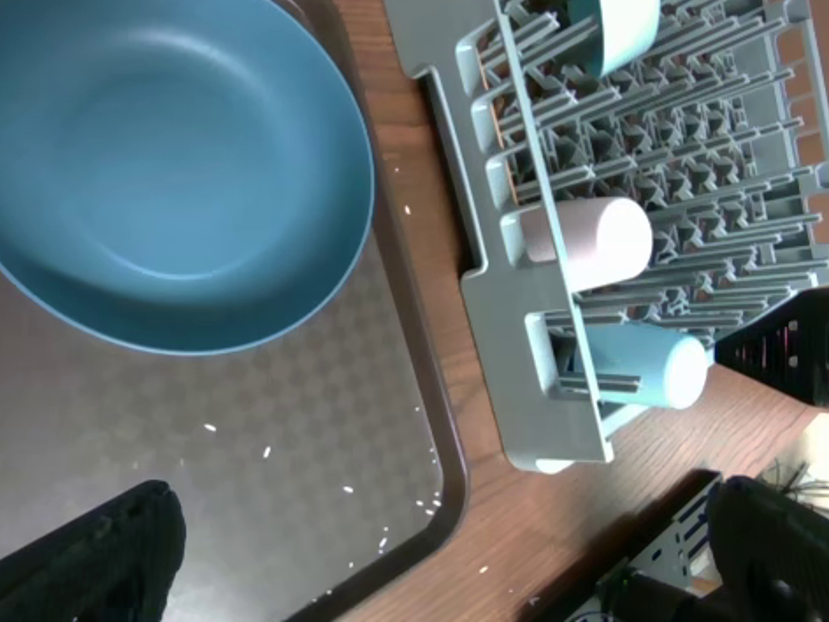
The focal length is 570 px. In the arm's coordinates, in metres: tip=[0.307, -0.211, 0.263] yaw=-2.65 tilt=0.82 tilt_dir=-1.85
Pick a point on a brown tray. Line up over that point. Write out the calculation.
Brown tray: pixel (34, 417)
Where the gripper would land: (143, 404)
Gap right in the picture ≈ -0.049 m
Gap up in the picture ≈ -0.004 m
Picture right, in the arm's axes = (cos(yaw), sin(yaw)) = (cos(-2.65), sin(-2.65)) = (-0.882, -0.472)
Picture up, in the arm's axes = (-sin(yaw), cos(yaw)) = (0.472, -0.882)
Move = gap right * picture right + gap up * picture up = -0.049 * (-0.882, -0.472) + (-0.004) * (0.472, -0.882) = (0.041, 0.027) m
Goal = tip + move = (0.307, -0.211) + (0.041, 0.027) = (0.348, -0.184) m
Length of the move = sqrt(0.041^2 + 0.027^2) = 0.049 m
Lined up to begin with (within 0.02 m)? 0.049 >= 0.02, so no
